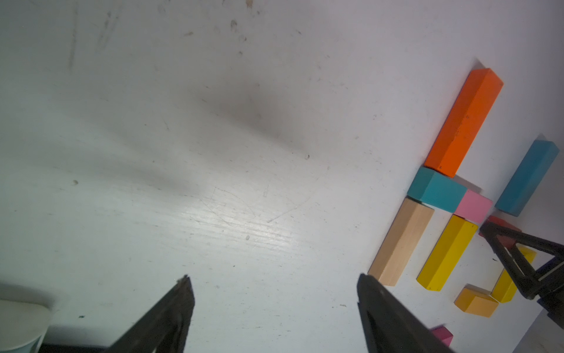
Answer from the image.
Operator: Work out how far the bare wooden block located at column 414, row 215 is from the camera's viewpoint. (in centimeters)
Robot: Looks like 18.9 cm.
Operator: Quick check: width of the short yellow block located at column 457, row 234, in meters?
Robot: About 0.032 m across.
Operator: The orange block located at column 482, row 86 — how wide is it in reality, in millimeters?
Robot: roughly 30 mm
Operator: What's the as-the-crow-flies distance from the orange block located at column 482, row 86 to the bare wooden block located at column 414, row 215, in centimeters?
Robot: Straight line: 11.7 cm.
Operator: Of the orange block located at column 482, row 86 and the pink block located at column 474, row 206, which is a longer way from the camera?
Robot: The pink block, by depth.
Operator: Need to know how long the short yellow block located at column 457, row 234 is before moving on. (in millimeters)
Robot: About 88 mm, I think.
